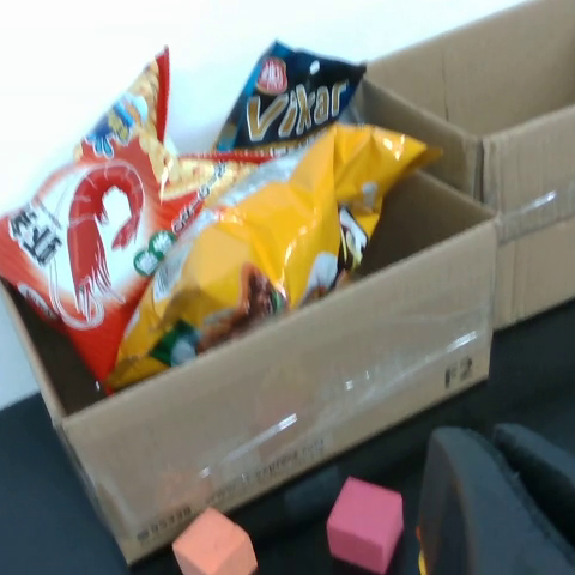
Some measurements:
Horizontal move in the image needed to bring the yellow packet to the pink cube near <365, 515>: right.
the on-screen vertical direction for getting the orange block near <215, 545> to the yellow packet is up
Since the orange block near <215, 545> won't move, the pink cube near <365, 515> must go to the left in the image to meet it.
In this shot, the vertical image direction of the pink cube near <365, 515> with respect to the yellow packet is down.
